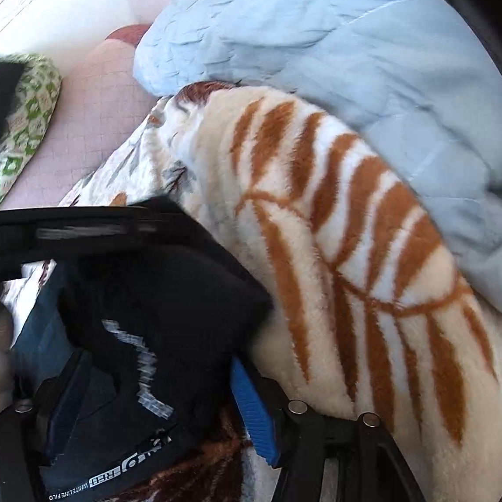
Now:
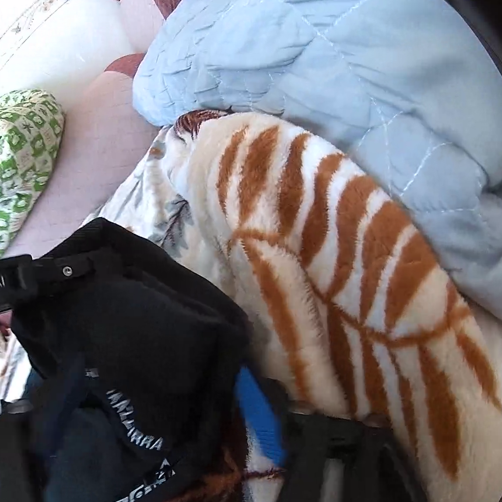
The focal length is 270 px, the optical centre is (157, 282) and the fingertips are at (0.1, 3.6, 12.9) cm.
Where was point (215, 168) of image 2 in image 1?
[229, 133]
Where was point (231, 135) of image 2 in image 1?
[246, 104]
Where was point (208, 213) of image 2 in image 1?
[218, 177]
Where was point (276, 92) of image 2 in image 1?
[292, 71]
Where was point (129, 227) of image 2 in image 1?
[123, 193]
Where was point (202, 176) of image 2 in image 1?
[213, 141]
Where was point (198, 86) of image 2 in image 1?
[209, 57]
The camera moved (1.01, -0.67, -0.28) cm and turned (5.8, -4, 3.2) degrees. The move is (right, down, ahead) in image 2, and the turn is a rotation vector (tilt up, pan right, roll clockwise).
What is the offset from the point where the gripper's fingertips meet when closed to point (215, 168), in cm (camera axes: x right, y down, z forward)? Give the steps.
Match in image 1: (229, 133)
Lens distortion: too large to triangulate
Estimated depth ≈ 11.2 cm
Right of the camera ≈ 2.6 cm
Down from the camera ≈ -5.2 cm
From the fingertips = (right, down, depth) - fingertips = (2.6, -5.2, 11.2) - (0.1, 3.6, 12.9) = (2.5, -8.8, -1.7) cm
Is that point where the fingertips would close? no
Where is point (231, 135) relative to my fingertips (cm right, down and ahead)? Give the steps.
Match in image 1: (246, 104)
Lens distortion: too large to triangulate
Estimated depth ≈ 11.1 cm
Right of the camera ≈ 3.5 cm
Down from the camera ≈ -7.0 cm
From the fingertips = (right, down, depth) - fingertips = (3.5, -7.0, 11.1) - (0.1, 3.6, 12.9) = (3.4, -10.6, -1.8) cm
Is that point where the fingertips would close? no
